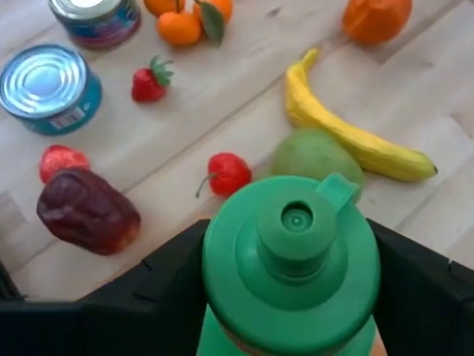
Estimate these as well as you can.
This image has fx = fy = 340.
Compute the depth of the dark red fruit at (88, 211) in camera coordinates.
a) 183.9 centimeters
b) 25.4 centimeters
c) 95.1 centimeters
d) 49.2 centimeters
b
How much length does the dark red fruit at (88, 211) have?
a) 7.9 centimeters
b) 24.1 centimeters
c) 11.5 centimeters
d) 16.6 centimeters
a
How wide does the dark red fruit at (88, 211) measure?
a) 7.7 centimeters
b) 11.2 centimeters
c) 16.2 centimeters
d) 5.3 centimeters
d
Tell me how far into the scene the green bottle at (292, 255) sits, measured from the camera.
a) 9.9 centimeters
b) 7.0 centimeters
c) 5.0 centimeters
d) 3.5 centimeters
b
